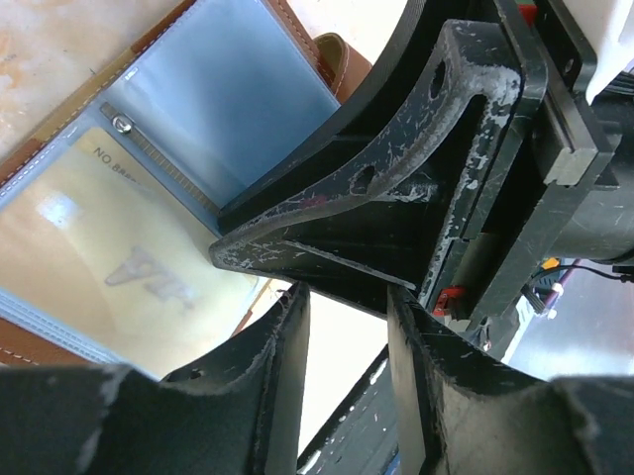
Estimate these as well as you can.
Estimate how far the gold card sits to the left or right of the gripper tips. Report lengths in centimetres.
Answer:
left by 8.7
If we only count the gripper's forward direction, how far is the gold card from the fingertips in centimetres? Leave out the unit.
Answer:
1.1
